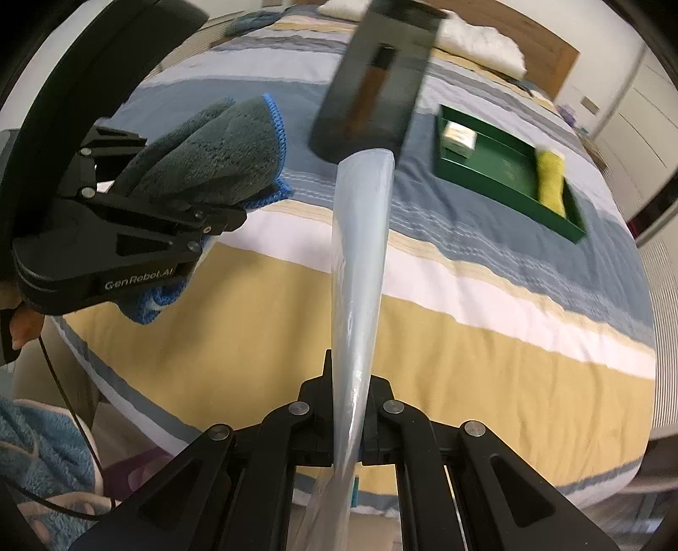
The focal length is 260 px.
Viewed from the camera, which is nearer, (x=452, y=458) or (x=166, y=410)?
(x=452, y=458)

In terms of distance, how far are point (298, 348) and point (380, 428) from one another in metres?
0.16

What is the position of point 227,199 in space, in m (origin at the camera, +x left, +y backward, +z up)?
(0.073, -0.154, 0.056)

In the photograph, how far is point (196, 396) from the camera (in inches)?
7.88

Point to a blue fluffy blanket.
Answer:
(33,466)

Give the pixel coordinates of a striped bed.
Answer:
(423,321)

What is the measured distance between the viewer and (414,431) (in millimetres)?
69

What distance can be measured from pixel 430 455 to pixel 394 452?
0.52 inches

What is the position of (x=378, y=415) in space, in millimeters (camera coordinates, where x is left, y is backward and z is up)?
(-12, -82, -43)

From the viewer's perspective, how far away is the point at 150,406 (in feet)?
0.62

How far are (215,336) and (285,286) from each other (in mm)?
82

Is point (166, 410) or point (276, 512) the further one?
point (166, 410)

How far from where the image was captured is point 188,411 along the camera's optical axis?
0.634 ft

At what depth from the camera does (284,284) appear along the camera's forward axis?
250mm

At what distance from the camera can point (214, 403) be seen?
199mm

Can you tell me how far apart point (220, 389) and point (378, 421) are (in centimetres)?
17.9

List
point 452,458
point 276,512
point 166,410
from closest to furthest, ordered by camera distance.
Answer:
point 276,512
point 452,458
point 166,410

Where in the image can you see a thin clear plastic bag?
[360, 254]

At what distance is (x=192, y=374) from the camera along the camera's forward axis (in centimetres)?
20.8

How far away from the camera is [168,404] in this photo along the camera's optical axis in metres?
0.19
